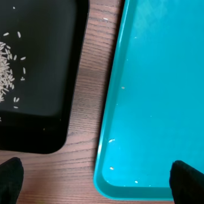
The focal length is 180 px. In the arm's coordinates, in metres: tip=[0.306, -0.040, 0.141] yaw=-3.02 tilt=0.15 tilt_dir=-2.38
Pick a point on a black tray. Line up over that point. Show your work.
Black tray: pixel (52, 85)
Where the gripper would land: (82, 87)
Offset right in the picture ≈ -0.037 m
Offset up in the picture ≈ 0.004 m
Picture right, in the arm's axes = (cos(yaw), sin(yaw)) = (cos(-3.02), sin(-3.02)) = (-0.993, -0.121)
Picture up, in the arm's axes = (-sin(yaw), cos(yaw)) = (0.121, -0.993)
Move = offset right × picture right + offset up × picture up = -0.037 × (-0.993, -0.121) + 0.004 × (0.121, -0.993) = (0.037, 0.001) m
Goal = tip + move = (0.306, -0.040) + (0.037, 0.001) = (0.343, -0.039) m
Length of the move = √(0.037² + 0.001²) = 0.037 m
Lined up before moving (within 0.02 m)? 0.037 ≥ 0.02, so no
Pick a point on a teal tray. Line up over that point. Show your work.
Teal tray: pixel (182, 85)
Where the gripper would land: (82, 87)
Offset right in the picture ≈ 0.132 m
Offset up in the picture ≈ 0.001 m
Picture right, in the arm's axes = (cos(yaw), sin(yaw)) = (cos(-3.02), sin(-3.02)) = (-0.993, -0.121)
Picture up, in the arm's axes = (-sin(yaw), cos(yaw)) = (0.121, -0.993)
Move = offset right × picture right + offset up × picture up = 0.132 × (-0.993, -0.121) + 0.001 × (0.121, -0.993) = (-0.131, -0.017) m
Goal = tip + move = (0.306, -0.040) + (-0.131, -0.017) = (0.175, -0.057) m
Length of the move = √((-0.131)² + (-0.017)²) = 0.132 m
Lined up before moving (within 0.02 m)? 0.132 ≥ 0.02, so no
